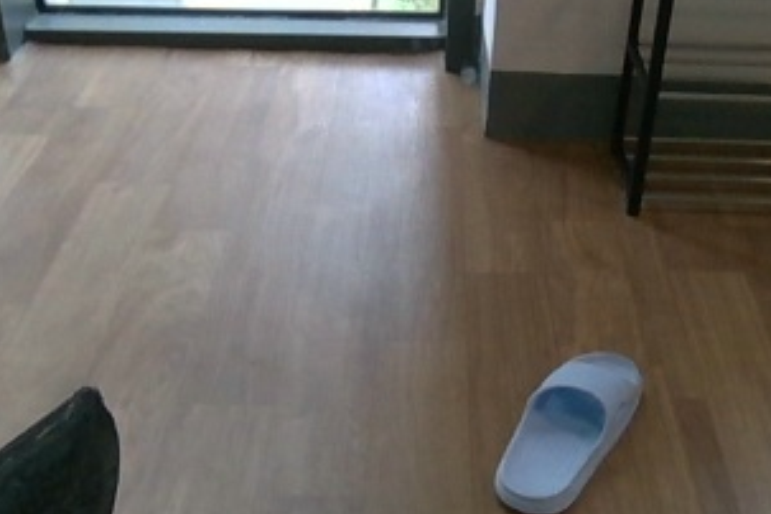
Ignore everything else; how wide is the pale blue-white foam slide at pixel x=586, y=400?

Somewhere near 86 mm.

